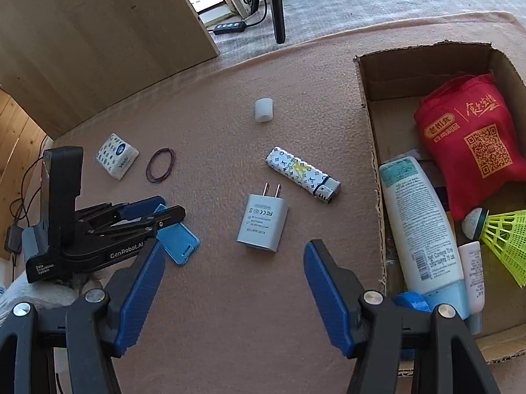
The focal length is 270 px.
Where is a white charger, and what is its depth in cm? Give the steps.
Pixel: (266, 213)
Endpoints: (245, 209), (284, 221)
Size in pixels = √((284 − 245)² + (221 − 209)²) = 41 px
True size ≈ 3.8 cm
Distance from the camera = focal length × true size / size in pixels = 270 × 3.8 / 41 = 25.0 cm
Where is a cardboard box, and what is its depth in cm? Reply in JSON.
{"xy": [387, 91], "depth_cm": 24.0}
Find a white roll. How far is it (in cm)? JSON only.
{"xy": [264, 104], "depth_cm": 31.6}
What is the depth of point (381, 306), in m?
0.063
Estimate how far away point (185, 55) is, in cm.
43.9
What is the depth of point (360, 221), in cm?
21.6
